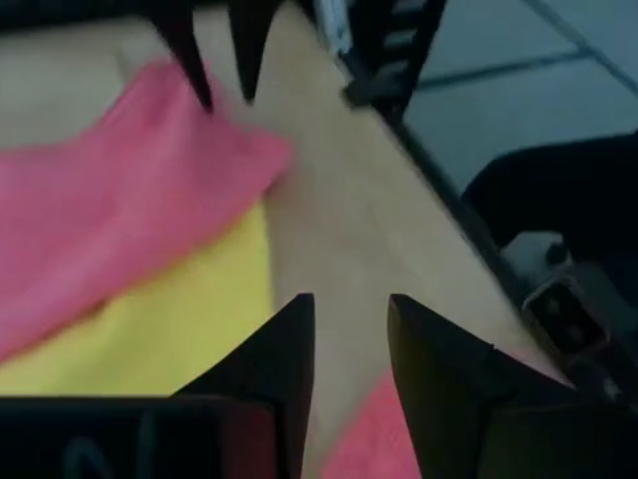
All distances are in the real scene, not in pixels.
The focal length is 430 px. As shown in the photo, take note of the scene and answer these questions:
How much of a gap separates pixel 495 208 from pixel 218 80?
0.872 ft

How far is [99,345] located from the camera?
219mm

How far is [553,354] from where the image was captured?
263 mm

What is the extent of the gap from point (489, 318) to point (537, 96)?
6.200 ft

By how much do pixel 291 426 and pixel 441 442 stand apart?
27 mm

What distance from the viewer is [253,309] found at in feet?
0.849

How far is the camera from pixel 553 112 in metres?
1.787

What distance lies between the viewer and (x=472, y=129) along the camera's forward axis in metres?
1.671

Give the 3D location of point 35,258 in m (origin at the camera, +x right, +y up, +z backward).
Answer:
(-0.176, -0.012, -0.264)

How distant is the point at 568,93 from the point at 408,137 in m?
1.903

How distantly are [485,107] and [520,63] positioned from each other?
41.9 cm

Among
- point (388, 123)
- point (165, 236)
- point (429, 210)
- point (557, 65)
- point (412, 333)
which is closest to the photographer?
point (412, 333)

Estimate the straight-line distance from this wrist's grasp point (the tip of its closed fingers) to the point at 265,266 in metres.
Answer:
0.174

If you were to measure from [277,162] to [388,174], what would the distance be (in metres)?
0.091

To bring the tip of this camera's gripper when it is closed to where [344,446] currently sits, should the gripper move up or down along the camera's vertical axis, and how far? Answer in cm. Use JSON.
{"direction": "down", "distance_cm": 8.7}

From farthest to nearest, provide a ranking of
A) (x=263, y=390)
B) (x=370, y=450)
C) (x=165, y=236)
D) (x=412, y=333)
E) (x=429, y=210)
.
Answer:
(x=429, y=210), (x=165, y=236), (x=370, y=450), (x=412, y=333), (x=263, y=390)

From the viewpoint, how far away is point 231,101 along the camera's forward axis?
0.380m

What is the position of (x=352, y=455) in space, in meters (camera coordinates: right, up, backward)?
(0.017, -0.109, -0.215)

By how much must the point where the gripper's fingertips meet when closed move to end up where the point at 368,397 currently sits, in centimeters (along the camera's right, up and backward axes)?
(1.6, -6.4, -11.8)

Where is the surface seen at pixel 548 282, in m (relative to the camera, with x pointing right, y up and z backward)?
(0.137, -0.026, -0.254)

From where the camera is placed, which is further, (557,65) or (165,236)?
(557,65)

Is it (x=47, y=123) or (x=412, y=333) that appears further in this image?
(x=47, y=123)

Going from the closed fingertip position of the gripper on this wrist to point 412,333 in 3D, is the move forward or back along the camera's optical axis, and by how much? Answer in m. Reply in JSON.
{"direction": "back", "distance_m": 0.025}

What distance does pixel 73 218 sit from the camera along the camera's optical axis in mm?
277

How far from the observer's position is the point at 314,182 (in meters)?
0.336

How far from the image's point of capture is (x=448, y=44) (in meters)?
1.992

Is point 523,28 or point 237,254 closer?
point 237,254
